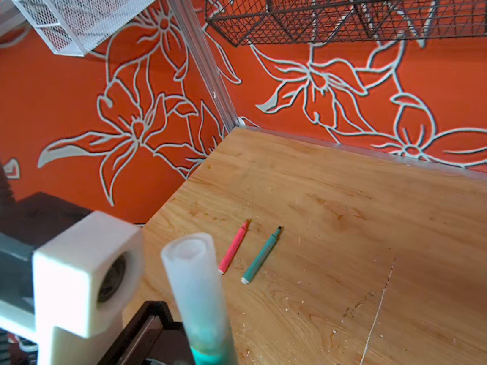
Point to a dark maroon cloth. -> can't see any dark maroon cloth
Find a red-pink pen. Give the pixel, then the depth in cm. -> 233,246, 56.0 cm
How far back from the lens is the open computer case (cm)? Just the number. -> not visible
